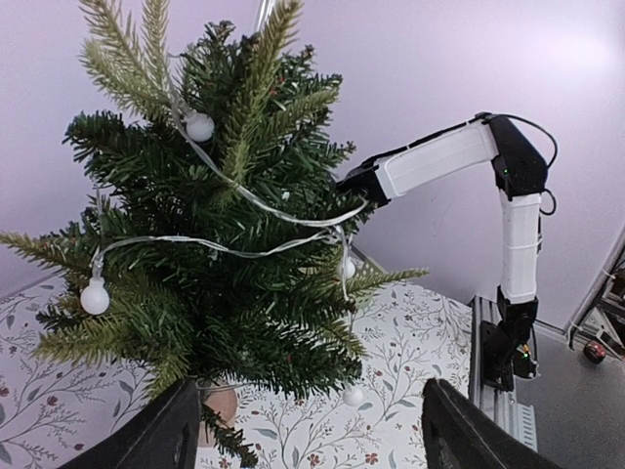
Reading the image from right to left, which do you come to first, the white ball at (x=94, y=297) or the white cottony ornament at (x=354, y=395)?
The white cottony ornament.
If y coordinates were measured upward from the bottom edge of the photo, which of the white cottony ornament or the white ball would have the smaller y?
The white cottony ornament.
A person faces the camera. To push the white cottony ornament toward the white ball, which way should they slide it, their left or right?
Right.
